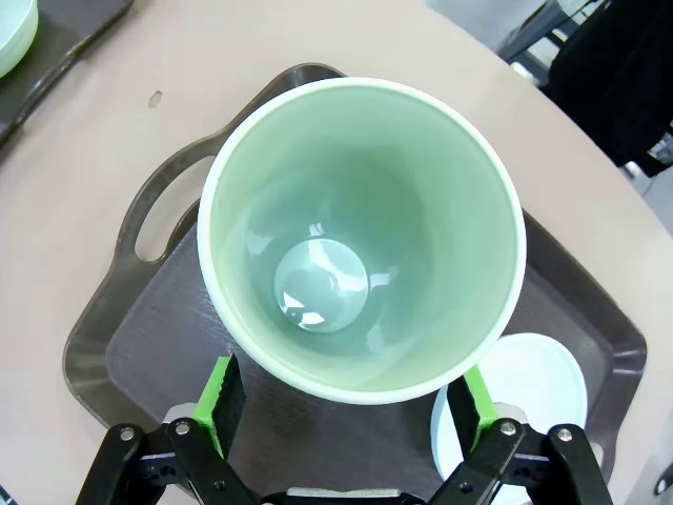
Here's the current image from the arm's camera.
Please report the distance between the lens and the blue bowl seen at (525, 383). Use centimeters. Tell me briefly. Estimated at 21.4 centimetres.
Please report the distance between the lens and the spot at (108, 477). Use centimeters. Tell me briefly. Estimated at 6.9 centimetres.
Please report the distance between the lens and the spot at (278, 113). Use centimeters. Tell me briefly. Estimated at 9.8 centimetres.
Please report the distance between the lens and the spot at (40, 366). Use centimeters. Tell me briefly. Estimated at 21.6 centimetres.
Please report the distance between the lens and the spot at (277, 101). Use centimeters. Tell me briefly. Estimated at 9.5 centimetres.
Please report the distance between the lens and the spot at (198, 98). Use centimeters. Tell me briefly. Estimated at 26.4 centimetres.
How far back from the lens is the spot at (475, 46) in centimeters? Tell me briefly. 30.9 centimetres or so.
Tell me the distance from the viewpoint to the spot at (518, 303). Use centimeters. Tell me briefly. Roughly 26.8 centimetres from the viewpoint.
